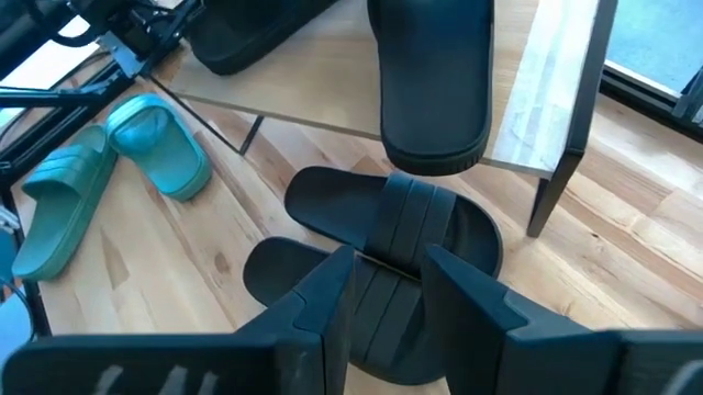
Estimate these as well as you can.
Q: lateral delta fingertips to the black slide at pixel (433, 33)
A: Right by 4.7 centimeters
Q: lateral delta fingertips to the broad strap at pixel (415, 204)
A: Right by 4.7 centimeters
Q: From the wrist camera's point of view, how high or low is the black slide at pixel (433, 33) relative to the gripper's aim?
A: Up by 7.9 centimeters
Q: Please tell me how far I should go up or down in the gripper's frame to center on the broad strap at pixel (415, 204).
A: Down by 7.5 centimeters
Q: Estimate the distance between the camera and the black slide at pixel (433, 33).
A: 27.3 centimeters
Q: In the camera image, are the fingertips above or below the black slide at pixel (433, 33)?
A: Below
